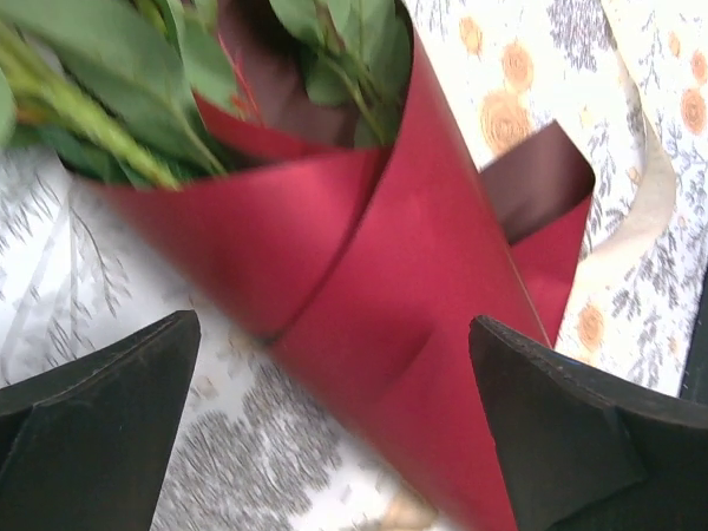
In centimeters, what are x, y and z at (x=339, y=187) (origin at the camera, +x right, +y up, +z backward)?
(-0.5, 2.4, -14.4)

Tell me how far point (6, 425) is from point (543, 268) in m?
0.244

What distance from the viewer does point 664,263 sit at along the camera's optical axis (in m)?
0.353

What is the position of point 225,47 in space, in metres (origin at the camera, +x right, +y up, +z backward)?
(-0.054, 0.092, -0.193)

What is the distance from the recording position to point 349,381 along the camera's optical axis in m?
0.167

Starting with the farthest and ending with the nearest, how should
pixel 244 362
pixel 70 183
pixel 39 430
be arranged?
1. pixel 244 362
2. pixel 70 183
3. pixel 39 430

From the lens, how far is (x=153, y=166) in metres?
0.135

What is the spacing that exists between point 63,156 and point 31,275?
0.045 m

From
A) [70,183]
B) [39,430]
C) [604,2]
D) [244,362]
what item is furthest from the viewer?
[604,2]

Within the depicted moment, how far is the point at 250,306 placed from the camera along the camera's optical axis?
5.97 inches

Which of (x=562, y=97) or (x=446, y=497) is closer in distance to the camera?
(x=446, y=497)

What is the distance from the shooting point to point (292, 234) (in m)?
0.141

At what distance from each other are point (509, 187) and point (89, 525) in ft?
0.804

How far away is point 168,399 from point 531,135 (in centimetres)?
24.3

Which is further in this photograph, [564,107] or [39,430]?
[564,107]

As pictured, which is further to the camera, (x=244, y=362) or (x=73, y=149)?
(x=244, y=362)

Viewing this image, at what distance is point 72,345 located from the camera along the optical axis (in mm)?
162

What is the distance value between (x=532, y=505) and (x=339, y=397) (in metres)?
0.083

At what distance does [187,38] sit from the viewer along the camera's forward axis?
0.130 meters

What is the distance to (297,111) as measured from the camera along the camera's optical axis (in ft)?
0.689

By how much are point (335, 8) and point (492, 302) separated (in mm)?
135

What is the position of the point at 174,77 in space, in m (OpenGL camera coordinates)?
(-0.051, 0.053, -0.128)

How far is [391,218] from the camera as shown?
0.151 meters
